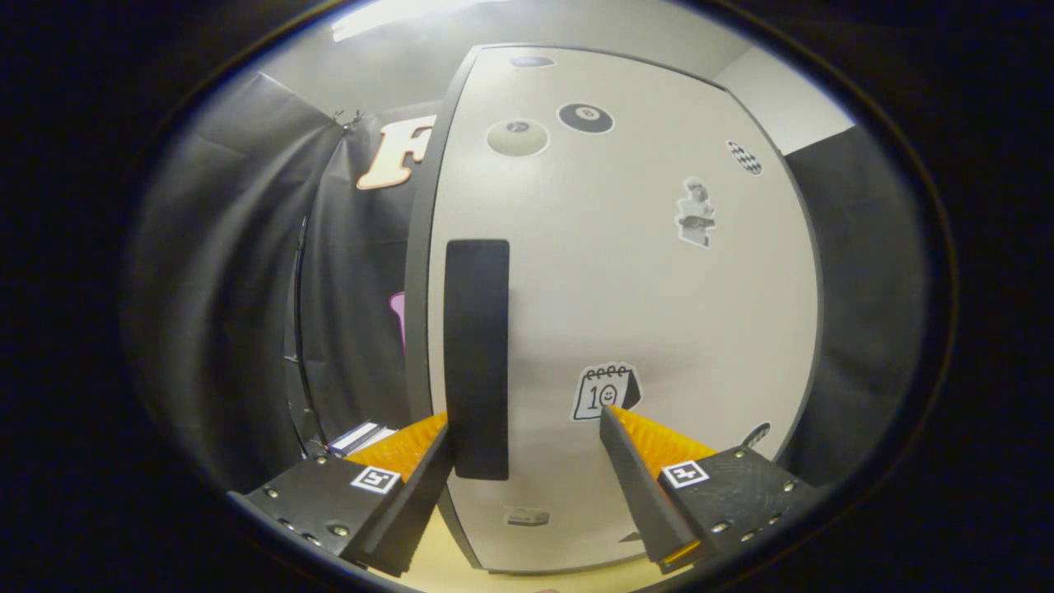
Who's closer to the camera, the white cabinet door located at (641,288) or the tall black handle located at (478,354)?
The tall black handle.
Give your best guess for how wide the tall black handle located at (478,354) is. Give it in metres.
About 0.029 metres.
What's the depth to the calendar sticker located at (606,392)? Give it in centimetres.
About 15.5 centimetres.
